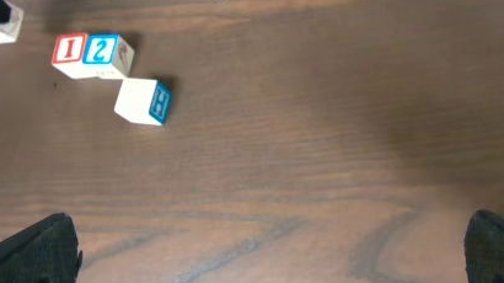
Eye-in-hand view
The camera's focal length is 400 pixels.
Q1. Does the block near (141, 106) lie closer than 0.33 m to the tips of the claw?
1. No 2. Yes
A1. 2

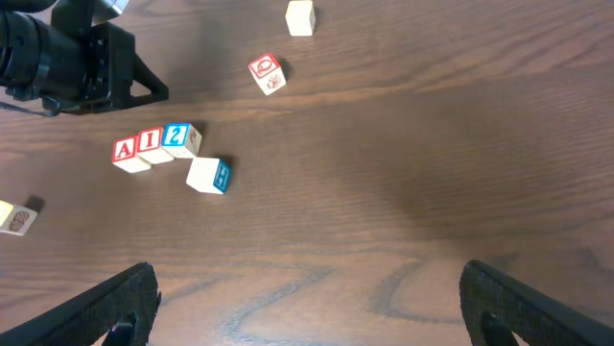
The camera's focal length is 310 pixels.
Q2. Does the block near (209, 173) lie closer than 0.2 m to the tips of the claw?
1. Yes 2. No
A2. 2

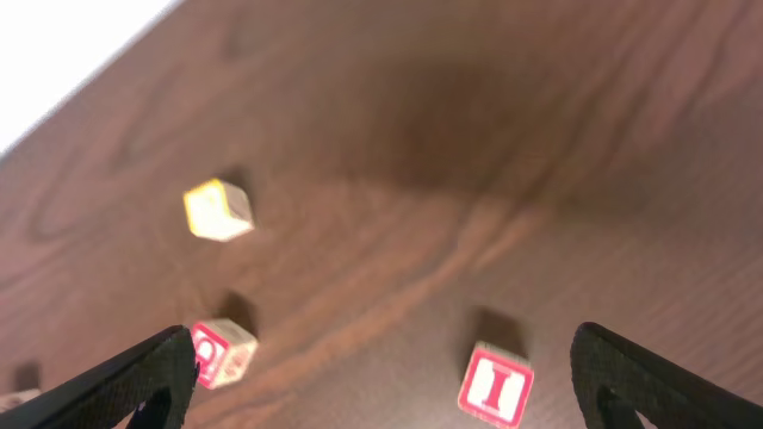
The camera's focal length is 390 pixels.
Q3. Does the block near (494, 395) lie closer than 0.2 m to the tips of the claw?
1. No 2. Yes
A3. 2

